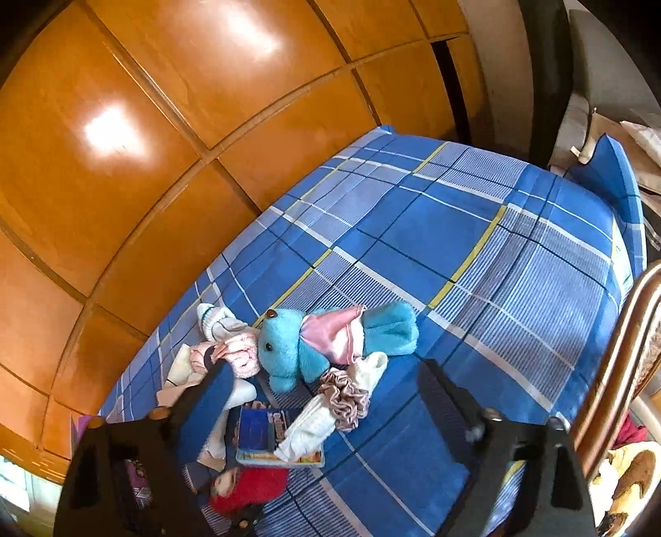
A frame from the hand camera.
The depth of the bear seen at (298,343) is 21 cm.
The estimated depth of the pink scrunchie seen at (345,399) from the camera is 17 cm.
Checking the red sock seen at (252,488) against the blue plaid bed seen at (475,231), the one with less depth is the red sock.
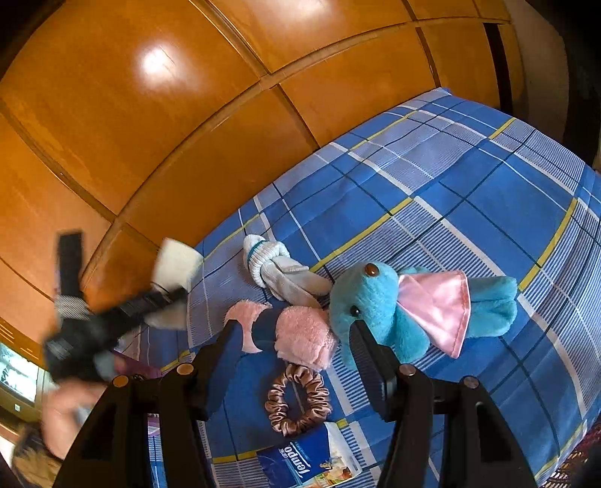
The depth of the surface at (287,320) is 19 cm.
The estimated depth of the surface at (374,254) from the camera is 22 cm.
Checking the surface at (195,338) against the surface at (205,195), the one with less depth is the surface at (195,338).
